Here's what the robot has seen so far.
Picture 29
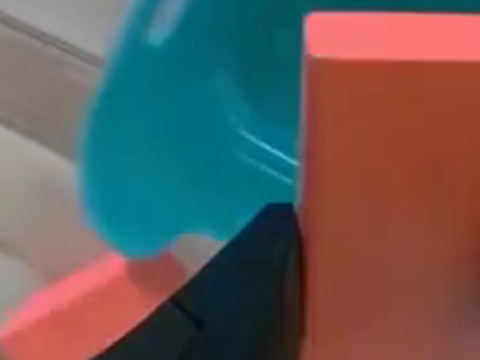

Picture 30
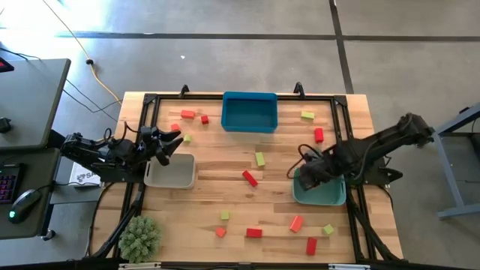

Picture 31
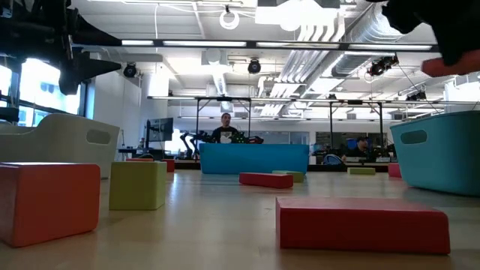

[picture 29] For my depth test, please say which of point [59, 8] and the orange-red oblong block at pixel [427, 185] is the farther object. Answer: Point [59, 8]
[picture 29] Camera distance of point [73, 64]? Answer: 27.3 cm
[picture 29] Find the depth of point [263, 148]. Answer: 26.4 cm
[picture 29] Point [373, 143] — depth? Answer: 8.5 cm
